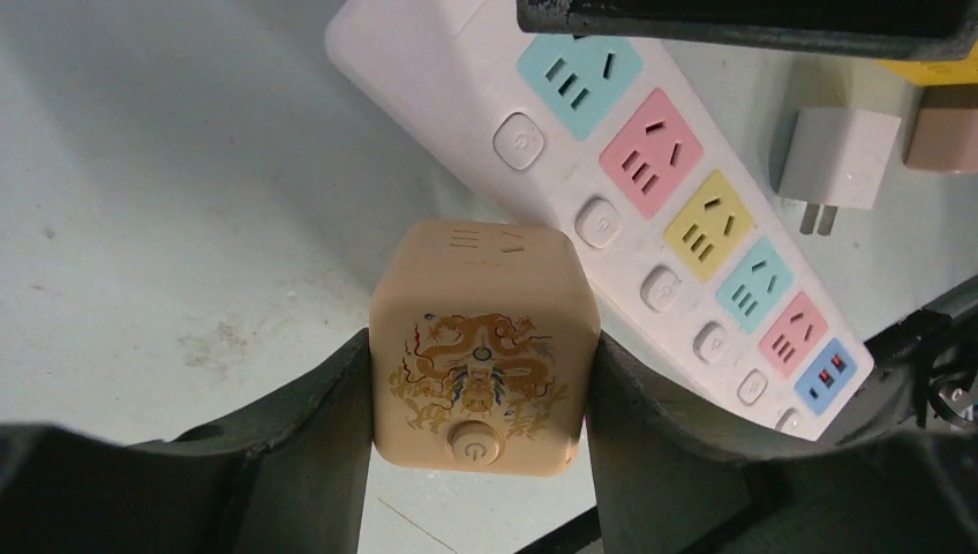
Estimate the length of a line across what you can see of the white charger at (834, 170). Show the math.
Actual size ≈ 4.4 cm
Edges: (788, 158), (880, 183)
Size in pixels = √((880 - 788)² + (183 - 158)²) = 95 px
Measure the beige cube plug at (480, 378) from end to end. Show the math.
Actual size ≈ 7.2 cm
Edges: (474, 470), (491, 224)
Size in pixels = √((491 - 474)² + (470 - 224)²) = 247 px
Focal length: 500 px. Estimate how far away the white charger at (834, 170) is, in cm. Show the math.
Depth = focal length · actual size / size in pixels = 500 · 4.4 / 95 = 23.2 cm
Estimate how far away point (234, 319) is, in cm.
16.9
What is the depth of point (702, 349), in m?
0.213
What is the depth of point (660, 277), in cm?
19.2
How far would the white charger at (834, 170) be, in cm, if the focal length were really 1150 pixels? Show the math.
Depth = focal length · actual size / size in pixels = 1150 · 4.4 / 95 = 53.3 cm
